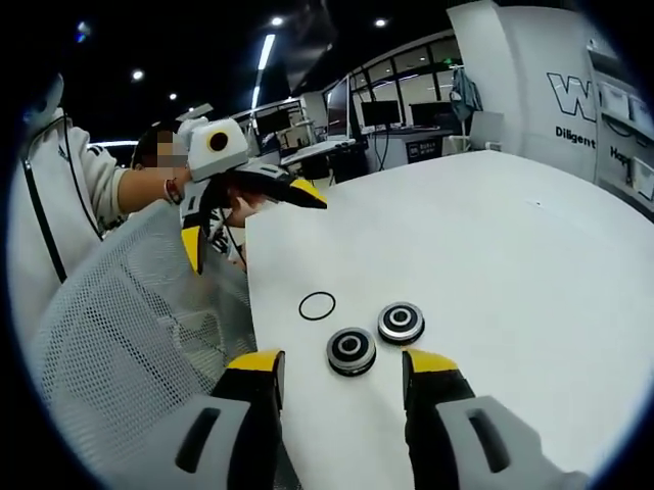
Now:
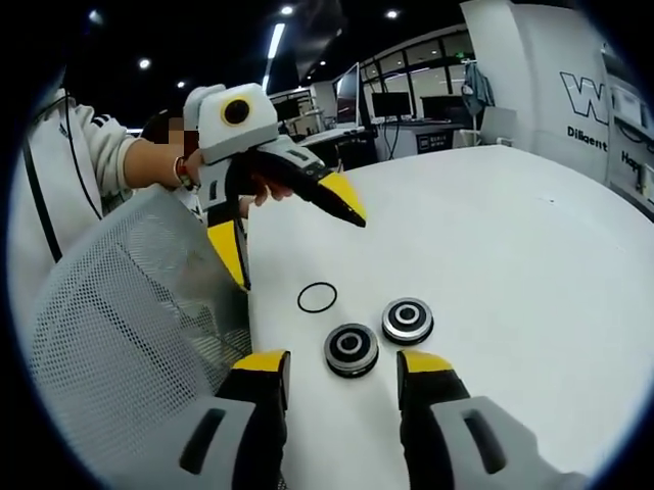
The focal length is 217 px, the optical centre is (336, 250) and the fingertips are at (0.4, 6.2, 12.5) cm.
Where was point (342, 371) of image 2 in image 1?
[344, 370]
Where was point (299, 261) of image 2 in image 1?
[298, 272]
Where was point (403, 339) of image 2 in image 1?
[397, 339]
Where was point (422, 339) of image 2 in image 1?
[414, 339]
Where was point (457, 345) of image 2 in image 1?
[455, 347]
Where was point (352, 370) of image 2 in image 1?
[353, 369]
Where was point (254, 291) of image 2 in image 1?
[256, 302]
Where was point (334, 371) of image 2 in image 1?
[336, 370]
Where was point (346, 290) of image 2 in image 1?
[344, 297]
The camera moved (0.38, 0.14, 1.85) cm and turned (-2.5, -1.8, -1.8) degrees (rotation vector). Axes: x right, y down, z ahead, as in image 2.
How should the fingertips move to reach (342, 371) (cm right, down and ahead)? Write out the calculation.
In image 1: (344, 370)
Lens distortion: too large to triangulate
Depth by eye ≈ 14.3 cm
Right of the camera ≈ 0.5 cm
Down from the camera ≈ 8.9 cm
From the fingertips = (right, down, depth) − fingertips = (0.5, 8.9, 14.3) − (0.4, 6.2, 12.5) = (0.1, 2.7, 1.8) cm
Between the fingers? no
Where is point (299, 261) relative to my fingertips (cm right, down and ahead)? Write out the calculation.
In image 1: (298, 272)
Lens distortion: small
Without the rotation = (298, 272) rotated by (2.5, 1.8, 1.8) degrees = (305, 261)
Parallax in x = 305 − 299 = 6 px, too small to triangulate
Depth by eye ≈ 29.0 cm
Right of the camera = (x − centre x) × depth ÷ focal length = (299 − 336) × 29.0 ÷ 217 = -4.9 cm
Down from the camera = (y − centre y) × depth ÷ focal length = (261 − 250) × 29.0 ÷ 217 = 1.5 cm
From the fingertips = (right, down, depth) − fingertips = (-4.9, 1.5, 29.0) − (0.4, 6.2, 12.5) = (-5.3, -4.7, 16.5) cm
Between the fingers? no
